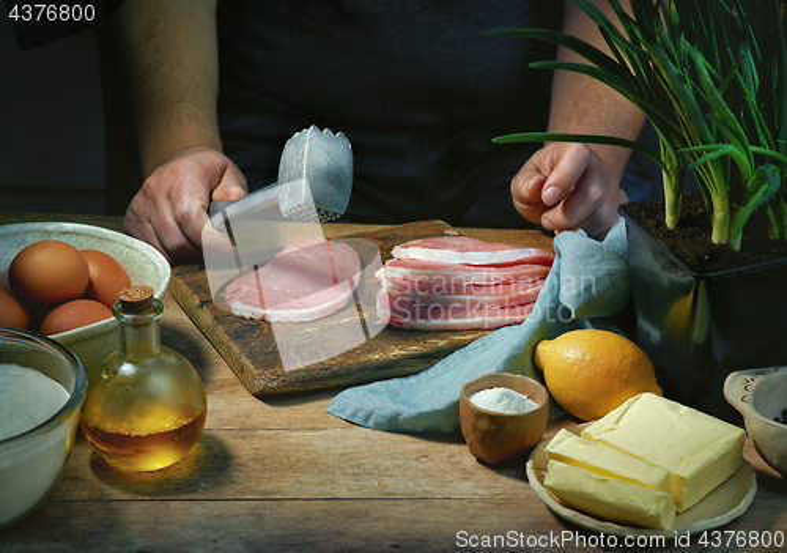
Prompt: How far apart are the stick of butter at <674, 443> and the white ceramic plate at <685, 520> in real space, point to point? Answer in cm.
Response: 5.0 cm.

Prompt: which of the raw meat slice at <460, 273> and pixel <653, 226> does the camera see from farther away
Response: The raw meat slice at <460, 273>.

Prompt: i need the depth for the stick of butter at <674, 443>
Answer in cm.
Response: 60.1 cm.

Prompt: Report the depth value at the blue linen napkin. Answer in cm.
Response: 73.7 cm.

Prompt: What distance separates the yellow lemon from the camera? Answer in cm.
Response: 67.8 cm.

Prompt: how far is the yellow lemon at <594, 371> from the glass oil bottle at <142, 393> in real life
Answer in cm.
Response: 31.9 cm.

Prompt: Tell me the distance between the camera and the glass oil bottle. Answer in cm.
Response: 60.0 cm.

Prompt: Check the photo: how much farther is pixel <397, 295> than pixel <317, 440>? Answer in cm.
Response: 19.1 cm.

